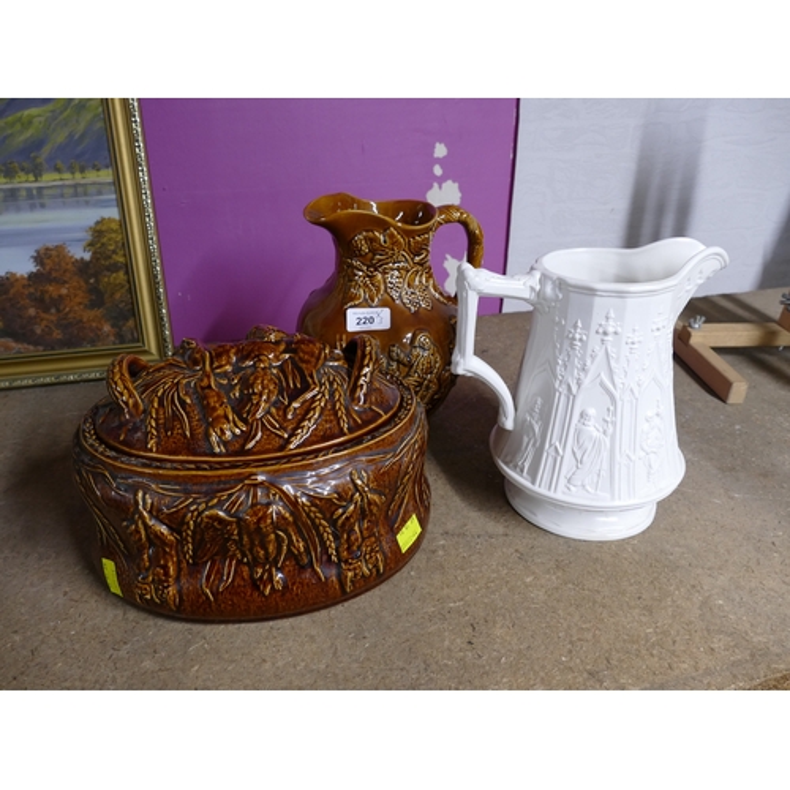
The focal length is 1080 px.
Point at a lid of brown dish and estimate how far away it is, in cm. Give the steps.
Location: (245, 397)
Edge pixels: (94, 416), (397, 387)
Size in pixels = √((397 - 94)² + (416 - 387)²) = 304 px
Actual size ≈ 22.2 cm
Distance from the camera = focal length × actual size / size in pixels = 1080 × 22.2 / 304 = 78.9 cm
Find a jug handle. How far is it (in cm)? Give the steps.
Location: (470, 321)
Edge pixels: (487, 270), (500, 424)
Size in pixels = √((500 - 487)² + (424 - 270)²) = 155 px
Actual size ≈ 12.0 cm
Distance from the camera = focal length × actual size / size in pixels = 1080 × 12.0 / 155 = 83.6 cm
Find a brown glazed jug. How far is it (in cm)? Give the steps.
Location: (389, 286)
Edge pixels: (359, 198), (430, 410)
Size in pixels = √((430 - 359)² + (410 - 198)²) = 224 px
Actual size ≈ 19.7 cm
Distance from the camera = focal length × actual size / size in pixels = 1080 × 19.7 / 224 = 95.0 cm
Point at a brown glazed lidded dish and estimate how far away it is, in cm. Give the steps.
Location: (255, 476)
Edge pixels: (84, 495), (422, 460)
Size in pixels = √((422 - 84)² + (495 - 460)²) = 340 px
Actual size ≈ 24.7 cm
Distance from the camera = focal length × actual size / size in pixels = 1080 × 24.7 / 340 = 78.5 cm
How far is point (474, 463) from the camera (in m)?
1.00
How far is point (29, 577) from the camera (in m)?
0.86
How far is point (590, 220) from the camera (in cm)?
135.5
